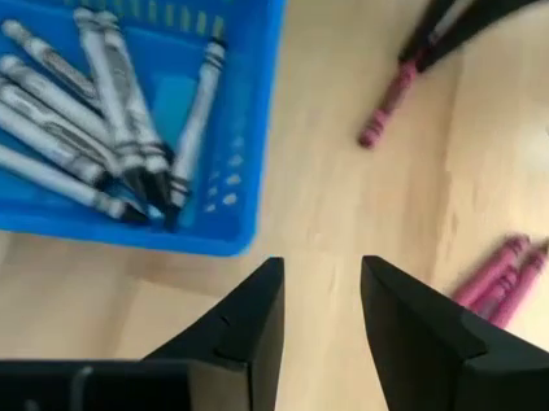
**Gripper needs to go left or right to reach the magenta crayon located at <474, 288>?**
I'm going with right.

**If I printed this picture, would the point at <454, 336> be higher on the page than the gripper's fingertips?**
No.

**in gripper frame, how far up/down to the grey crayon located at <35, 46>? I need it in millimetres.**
Shift 55 millimetres up.

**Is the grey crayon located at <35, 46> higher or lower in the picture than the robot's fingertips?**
In the picture, the grey crayon located at <35, 46> appears higher than the robot's fingertips.

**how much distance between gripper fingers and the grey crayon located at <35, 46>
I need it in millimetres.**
150 millimetres in a straight line.

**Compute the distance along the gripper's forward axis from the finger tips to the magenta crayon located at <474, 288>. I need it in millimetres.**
Estimated 86 millimetres.

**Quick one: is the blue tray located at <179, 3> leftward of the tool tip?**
yes

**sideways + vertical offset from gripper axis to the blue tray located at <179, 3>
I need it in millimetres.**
Shift 56 millimetres left and 71 millimetres up.

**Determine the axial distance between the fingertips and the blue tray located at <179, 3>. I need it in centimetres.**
9.6 centimetres in the pointing direction.

